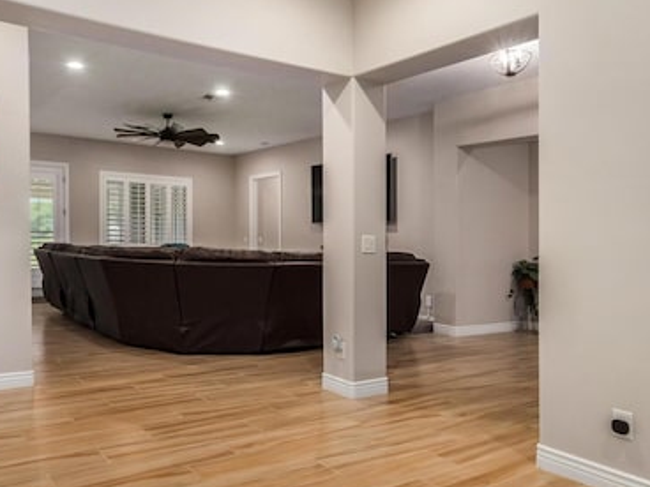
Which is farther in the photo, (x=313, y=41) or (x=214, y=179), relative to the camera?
(x=214, y=179)

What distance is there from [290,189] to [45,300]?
4476 millimetres

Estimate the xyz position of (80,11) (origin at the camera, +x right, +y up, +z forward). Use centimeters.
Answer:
(-119, 114, 248)

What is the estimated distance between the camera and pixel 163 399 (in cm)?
354

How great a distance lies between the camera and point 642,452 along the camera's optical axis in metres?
2.53

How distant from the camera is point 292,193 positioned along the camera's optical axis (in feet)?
31.0

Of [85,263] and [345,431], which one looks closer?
[345,431]

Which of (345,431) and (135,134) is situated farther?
(135,134)

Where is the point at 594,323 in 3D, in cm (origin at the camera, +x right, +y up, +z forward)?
(116, -36, 266)

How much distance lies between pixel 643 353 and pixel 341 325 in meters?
1.80

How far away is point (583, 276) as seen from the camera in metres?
2.69

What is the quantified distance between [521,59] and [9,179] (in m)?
4.14

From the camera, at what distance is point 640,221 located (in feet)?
8.24

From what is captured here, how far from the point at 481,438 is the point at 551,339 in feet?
2.45

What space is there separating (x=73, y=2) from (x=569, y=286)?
2.70 meters

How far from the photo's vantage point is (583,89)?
8.79 ft

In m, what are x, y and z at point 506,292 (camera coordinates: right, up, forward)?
(2.13, -0.59, 7.14)

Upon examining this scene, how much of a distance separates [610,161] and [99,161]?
7.97 meters

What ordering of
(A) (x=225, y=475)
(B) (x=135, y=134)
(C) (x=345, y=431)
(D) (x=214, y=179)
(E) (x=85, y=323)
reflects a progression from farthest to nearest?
1. (D) (x=214, y=179)
2. (B) (x=135, y=134)
3. (E) (x=85, y=323)
4. (C) (x=345, y=431)
5. (A) (x=225, y=475)

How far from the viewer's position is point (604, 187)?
8.58ft

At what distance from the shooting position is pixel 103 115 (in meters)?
7.05

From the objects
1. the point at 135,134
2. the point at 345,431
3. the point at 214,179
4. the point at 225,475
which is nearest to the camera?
the point at 225,475

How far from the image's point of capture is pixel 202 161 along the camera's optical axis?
33.1 ft
